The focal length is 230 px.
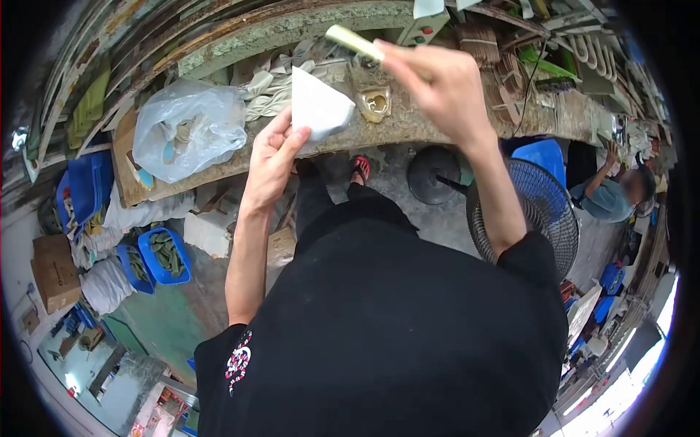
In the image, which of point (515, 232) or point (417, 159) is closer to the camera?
point (515, 232)

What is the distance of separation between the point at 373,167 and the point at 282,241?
0.74 m

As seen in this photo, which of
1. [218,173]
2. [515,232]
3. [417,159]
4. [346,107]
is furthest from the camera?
[417,159]

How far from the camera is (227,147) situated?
0.59 metres

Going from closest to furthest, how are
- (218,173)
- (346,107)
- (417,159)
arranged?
(346,107), (218,173), (417,159)

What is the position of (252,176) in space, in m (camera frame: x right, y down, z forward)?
(-0.109, -0.053, 0.258)

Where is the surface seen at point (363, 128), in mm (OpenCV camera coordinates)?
(69, -294, 675)

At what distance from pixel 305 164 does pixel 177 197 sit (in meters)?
0.92

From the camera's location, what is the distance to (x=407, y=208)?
4.943 ft

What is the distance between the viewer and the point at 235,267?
0.33m

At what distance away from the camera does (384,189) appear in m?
1.45

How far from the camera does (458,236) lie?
1.58 m

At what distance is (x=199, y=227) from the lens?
1.09 m

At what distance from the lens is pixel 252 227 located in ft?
1.01

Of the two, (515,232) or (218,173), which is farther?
(218,173)

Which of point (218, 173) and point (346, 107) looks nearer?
point (346, 107)

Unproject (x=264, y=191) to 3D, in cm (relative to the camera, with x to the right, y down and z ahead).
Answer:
(-9.5, -3.6, 26.2)

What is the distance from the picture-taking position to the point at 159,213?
3.707ft

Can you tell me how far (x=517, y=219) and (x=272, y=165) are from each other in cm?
35.0

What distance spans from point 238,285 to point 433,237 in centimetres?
150.6

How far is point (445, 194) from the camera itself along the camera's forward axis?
1454 mm

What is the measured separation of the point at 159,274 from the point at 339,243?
2.21 m

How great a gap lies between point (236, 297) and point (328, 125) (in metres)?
0.32
